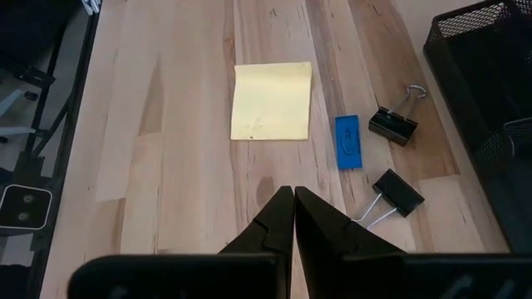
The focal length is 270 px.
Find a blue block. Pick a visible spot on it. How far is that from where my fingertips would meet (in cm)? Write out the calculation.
Where the fingertips would meet: at (296, 196), depth ≈ 10.9 cm
Blue block: at (351, 142), depth ≈ 22.7 cm
Ahead = object depth − fingertip depth = 22.7 − 10.9 = 11.8 cm
Right of the fingertips ≈ 5.7 cm
Down from the fingertips ≈ -2.5 cm
Total distance = √(ahead² + right² + down²) = √(11.8² + 5.7² + (-2.5)²) = 13.3 cm
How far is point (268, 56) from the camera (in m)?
0.295
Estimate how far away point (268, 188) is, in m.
0.240
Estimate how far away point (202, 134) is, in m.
0.283
